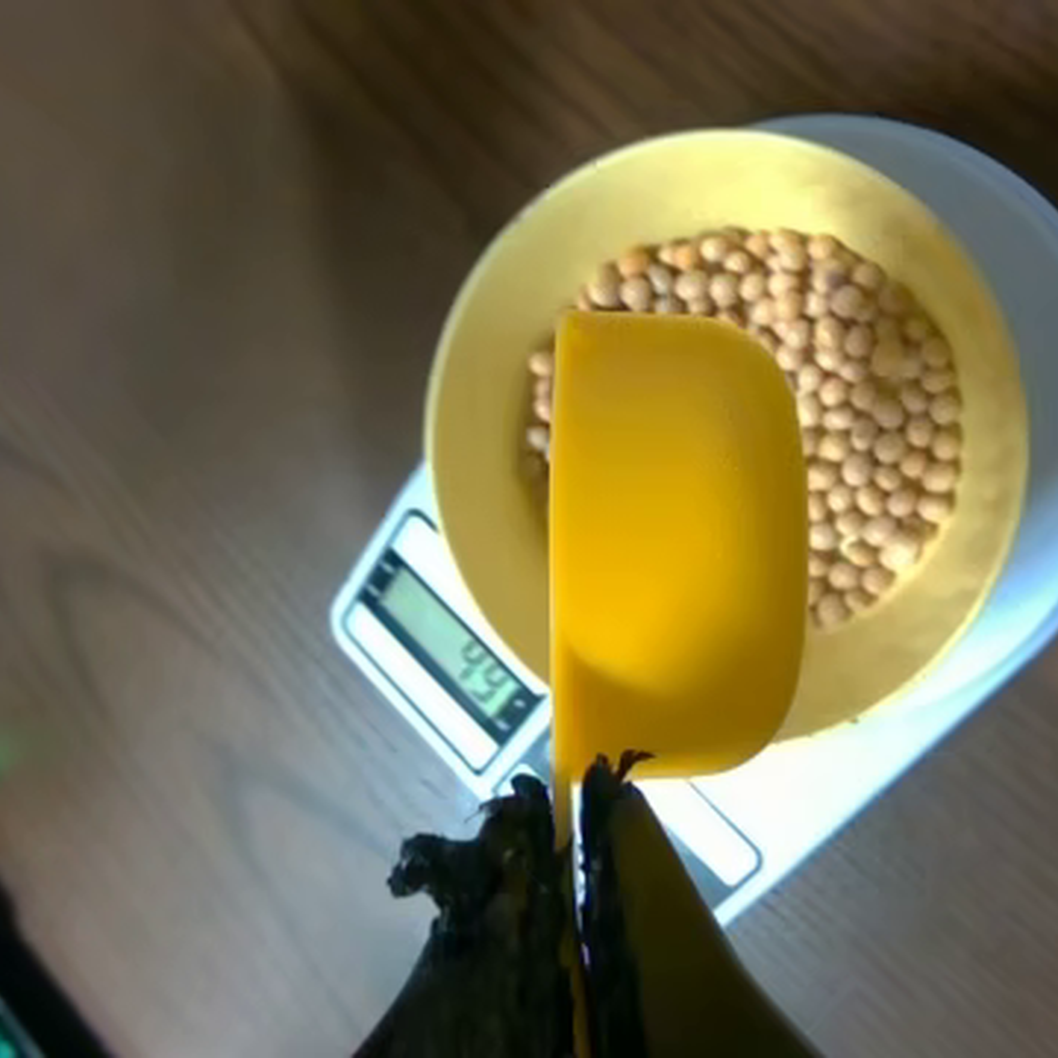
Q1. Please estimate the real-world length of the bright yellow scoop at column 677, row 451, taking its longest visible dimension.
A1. roughly 2.2 in

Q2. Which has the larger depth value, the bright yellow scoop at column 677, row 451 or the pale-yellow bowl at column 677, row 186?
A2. the pale-yellow bowl

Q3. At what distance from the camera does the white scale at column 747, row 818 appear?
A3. roughly 9.9 in

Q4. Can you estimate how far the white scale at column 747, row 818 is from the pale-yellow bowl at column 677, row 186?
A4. roughly 6.3 in

